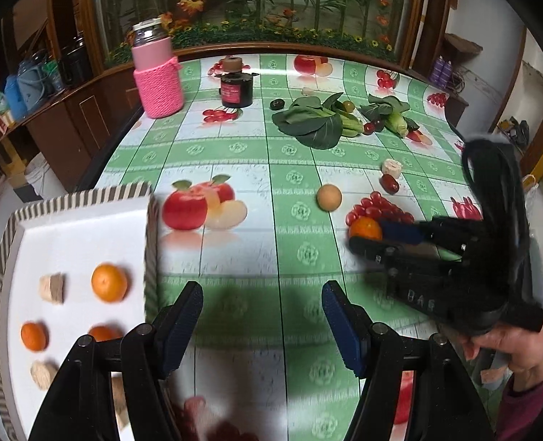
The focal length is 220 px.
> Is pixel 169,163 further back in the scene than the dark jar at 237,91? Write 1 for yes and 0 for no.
0
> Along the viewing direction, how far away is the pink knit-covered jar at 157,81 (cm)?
About 27.0 centimetres
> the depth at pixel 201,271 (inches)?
About 7.1 inches
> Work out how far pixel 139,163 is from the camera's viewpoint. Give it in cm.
About 25.7 centimetres
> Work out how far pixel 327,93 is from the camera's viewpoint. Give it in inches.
About 16.5 inches
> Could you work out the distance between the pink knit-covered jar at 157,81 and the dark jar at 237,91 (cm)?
About 13.5 centimetres
